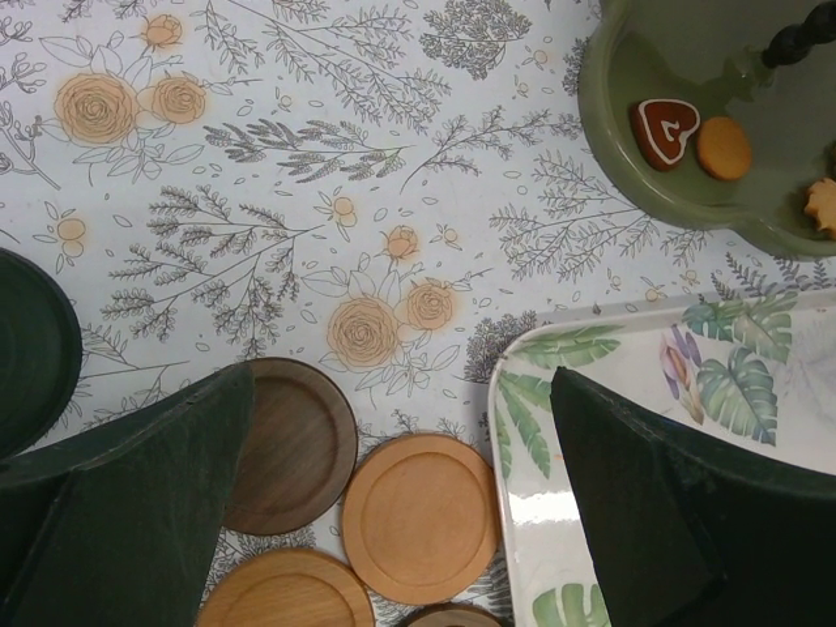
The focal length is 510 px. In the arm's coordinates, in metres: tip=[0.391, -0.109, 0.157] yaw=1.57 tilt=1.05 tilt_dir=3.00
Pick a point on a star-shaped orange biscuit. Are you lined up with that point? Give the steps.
Star-shaped orange biscuit: at (819, 208)
Where the gripper would land, going straight down: (347, 388)
Error right in the image ~ 0.310 m
Error up in the image ~ 0.120 m
Image right, in the arm's axes = (cos(yaw), sin(yaw)) = (cos(1.57), sin(1.57)) = (0.001, 1.000)
Image up, in the arm's axes = (-sin(yaw), cos(yaw)) = (-1.000, 0.001)
Move = error right * image right + error up * image up = 0.310 * (0.001, 1.000) + 0.120 * (-1.000, 0.001) = (-0.120, 0.310) m
Goal = tip + move = (0.391, -0.109) + (-0.120, 0.310) = (0.271, 0.201) m
Distance to move = sqrt((-0.120)**2 + 0.310**2) = 0.332 m
Lined up (within 0.02 m)? 0.332 >= 0.02, so no
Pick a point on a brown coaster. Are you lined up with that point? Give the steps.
Brown coaster: at (301, 450)
Where the gripper would land, going straight down: (347, 388)
Error right in the image ~ -0.024 m
Error up in the image ~ -0.032 m
Image right, in the arm's axes = (cos(yaw), sin(yaw)) = (cos(1.57), sin(1.57)) = (0.001, 1.000)
Image up, in the arm's axes = (-sin(yaw), cos(yaw)) = (-1.000, 0.001)
Move = error right * image right + error up * image up = -0.024 * (0.001, 1.000) + (-0.032) * (-1.000, 0.001) = (0.032, -0.024) m
Goal = tip + move = (0.391, -0.109) + (0.032, -0.024) = (0.423, -0.133) m
Distance to move = sqrt(0.032**2 + (-0.024)**2) = 0.040 m
Lined up (within 0.02 m)? 0.040 >= 0.02, so no
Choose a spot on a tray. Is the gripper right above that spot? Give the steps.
Tray: at (741, 371)
Where the gripper would land, going straight down: (347, 388)
Error right in the image ~ 0.251 m
Error up in the image ~ 0.011 m
Image right, in the arm's axes = (cos(yaw), sin(yaw)) = (cos(1.57), sin(1.57)) = (0.001, 1.000)
Image up, in the arm's axes = (-sin(yaw), cos(yaw)) = (-1.000, 0.001)
Move = error right * image right + error up * image up = 0.251 * (0.001, 1.000) + 0.011 * (-1.000, 0.001) = (-0.011, 0.251) m
Goal = tip + move = (0.391, -0.109) + (-0.011, 0.251) = (0.380, 0.142) m
Distance to move = sqrt((-0.011)**2 + 0.251**2) = 0.251 m
Lined up (within 0.02 m)? 0.251 >= 0.02, so no
